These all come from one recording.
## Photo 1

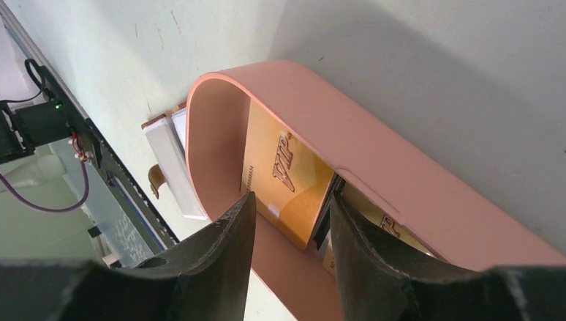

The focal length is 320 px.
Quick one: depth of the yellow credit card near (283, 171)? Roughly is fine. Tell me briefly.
Around 155 millimeters.
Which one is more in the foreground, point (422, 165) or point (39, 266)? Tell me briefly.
Closer: point (39, 266)
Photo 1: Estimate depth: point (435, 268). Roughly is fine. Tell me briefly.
66 millimeters from the camera.
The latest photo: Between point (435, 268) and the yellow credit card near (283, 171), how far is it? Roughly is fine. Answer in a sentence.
The distance is about 96 millimeters.
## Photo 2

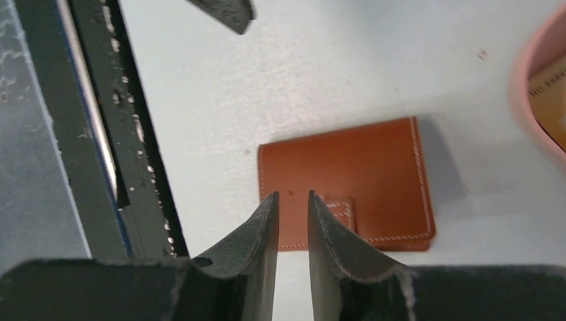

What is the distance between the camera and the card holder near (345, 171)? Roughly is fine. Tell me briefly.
Close to 184 millimeters.
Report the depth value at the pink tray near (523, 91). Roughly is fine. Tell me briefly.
Estimated at 124 millimeters.
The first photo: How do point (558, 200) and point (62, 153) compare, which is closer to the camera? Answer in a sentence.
Point (558, 200) is the nearer one.
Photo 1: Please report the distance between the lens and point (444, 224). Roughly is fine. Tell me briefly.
Roughly 93 millimeters from the viewpoint.
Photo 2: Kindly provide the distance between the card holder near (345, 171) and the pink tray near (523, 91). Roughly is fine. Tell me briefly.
Roughly 93 millimeters.
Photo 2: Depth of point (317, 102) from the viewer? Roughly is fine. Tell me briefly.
209 millimeters, roughly.
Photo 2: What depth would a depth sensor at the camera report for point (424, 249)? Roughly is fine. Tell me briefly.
Roughly 161 millimeters from the viewpoint.
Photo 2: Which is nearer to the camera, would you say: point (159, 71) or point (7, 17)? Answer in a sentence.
Point (159, 71) is nearer.
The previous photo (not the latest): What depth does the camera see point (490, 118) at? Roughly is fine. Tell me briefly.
Looks like 100 millimeters.
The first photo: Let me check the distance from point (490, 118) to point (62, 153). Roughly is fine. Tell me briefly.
roughly 961 millimeters
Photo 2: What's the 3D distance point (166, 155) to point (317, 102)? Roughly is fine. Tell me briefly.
145 millimeters
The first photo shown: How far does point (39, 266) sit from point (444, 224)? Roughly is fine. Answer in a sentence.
My estimate is 96 millimeters.
